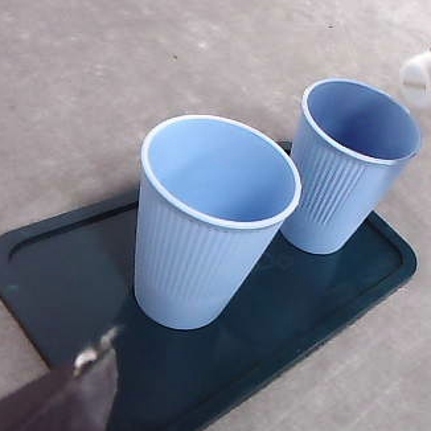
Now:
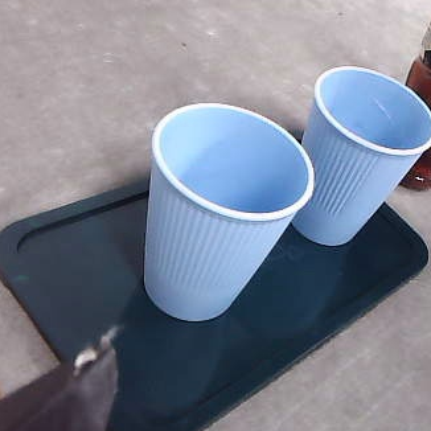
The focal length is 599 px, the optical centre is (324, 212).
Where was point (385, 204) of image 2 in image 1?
[373, 213]
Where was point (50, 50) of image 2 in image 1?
[43, 63]
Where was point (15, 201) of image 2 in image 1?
[6, 212]
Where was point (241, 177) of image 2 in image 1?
[230, 187]
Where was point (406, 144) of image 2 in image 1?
[395, 154]
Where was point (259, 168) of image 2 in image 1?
[248, 178]
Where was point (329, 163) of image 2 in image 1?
[318, 173]
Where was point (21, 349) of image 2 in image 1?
[12, 358]
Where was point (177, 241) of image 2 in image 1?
[166, 250]
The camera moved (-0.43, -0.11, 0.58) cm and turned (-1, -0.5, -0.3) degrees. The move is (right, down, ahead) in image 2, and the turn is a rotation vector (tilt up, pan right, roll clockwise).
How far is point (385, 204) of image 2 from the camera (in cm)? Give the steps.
Same point in image 1: (373, 213)
Lens distortion: small
Corrected for the turn = (373, 213) rotated by (1, 0.5, 0.3) degrees = (378, 203)
Disparity in x = 378 - 385 = -7 px, too small to triangulate
Depth: about 50.4 cm
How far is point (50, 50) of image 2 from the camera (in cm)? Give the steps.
Same point in image 1: (43, 63)
Lens distortion: small
Corrected for the turn = (43, 63) rotated by (1, 0.5, 0.3) degrees = (49, 51)
Disparity in x = 49 - 50 = -1 px, too small to triangulate
Depth: about 49.1 cm
